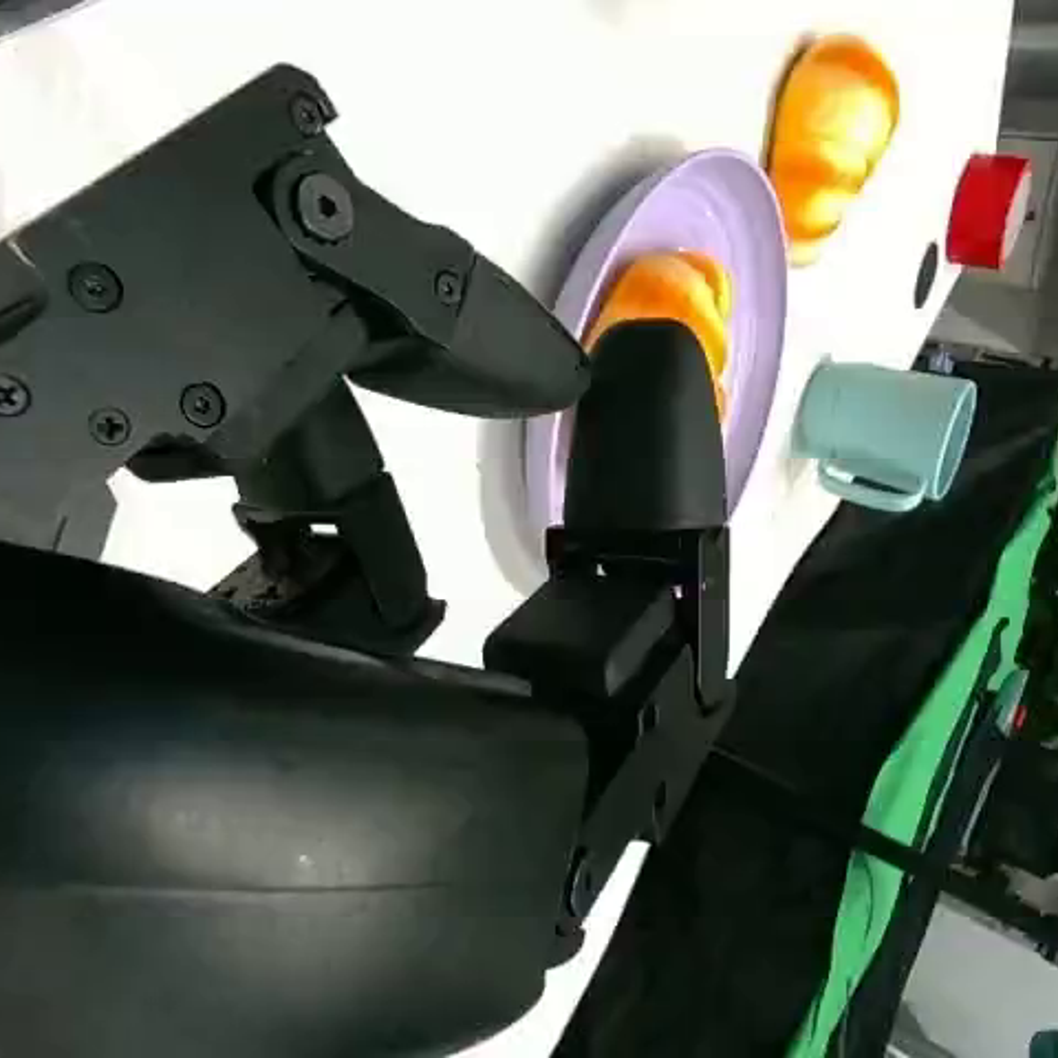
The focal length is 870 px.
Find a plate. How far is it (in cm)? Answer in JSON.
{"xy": [743, 219], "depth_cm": 37.9}
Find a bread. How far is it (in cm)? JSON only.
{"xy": [829, 124], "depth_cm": 39.6}
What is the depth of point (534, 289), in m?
0.295
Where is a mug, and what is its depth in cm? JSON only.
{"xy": [880, 433], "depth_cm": 53.7}
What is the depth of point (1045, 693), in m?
4.020
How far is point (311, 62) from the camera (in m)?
0.199
